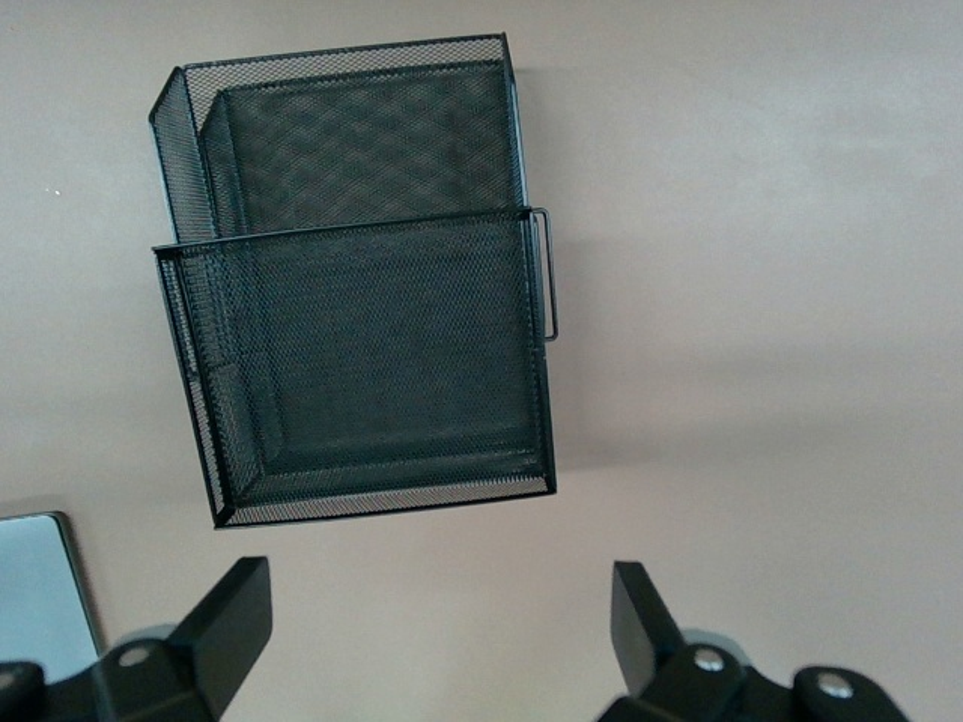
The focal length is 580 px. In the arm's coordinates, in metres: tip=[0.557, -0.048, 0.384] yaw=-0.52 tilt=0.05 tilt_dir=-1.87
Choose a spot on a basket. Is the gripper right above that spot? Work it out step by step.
Basket: pixel (385, 188)
Where the gripper would land: (464, 361)
Error right in the picture ≈ -0.067 m
Error up in the picture ≈ 0.154 m
Picture right, in the arm's axes = (cos(yaw), sin(yaw)) = (cos(-0.52), sin(-0.52)) = (0.868, -0.497)
Picture up, in the arm's axes = (-sin(yaw), cos(yaw)) = (0.497, 0.868)
Move = error right * picture right + error up * picture up = -0.067 * (0.868, -0.497) + 0.154 * (0.497, 0.868) = (0.018, 0.167) m
Target = tip + move = (0.557, -0.048) + (0.018, 0.167) = (0.575, 0.119) m
Distance to move = sqrt(0.018^2 + 0.167^2) = 0.168 m
Lined up (within 0.02 m)? 0.168 >= 0.02, so no
